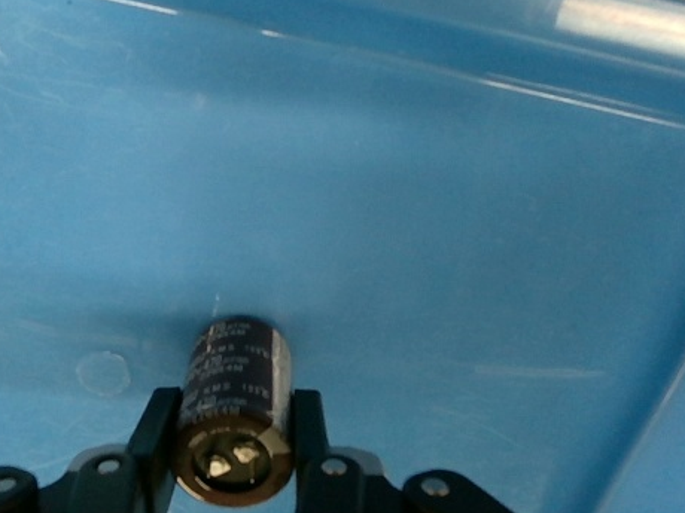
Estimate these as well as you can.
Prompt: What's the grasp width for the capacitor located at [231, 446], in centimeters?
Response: 2.6 cm

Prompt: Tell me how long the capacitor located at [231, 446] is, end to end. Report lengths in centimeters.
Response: 4.9 cm

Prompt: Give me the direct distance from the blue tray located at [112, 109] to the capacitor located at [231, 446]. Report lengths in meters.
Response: 0.087 m

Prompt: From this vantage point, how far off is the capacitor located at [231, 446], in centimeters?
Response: 13.2 cm

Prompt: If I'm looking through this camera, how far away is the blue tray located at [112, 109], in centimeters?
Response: 14.5 cm

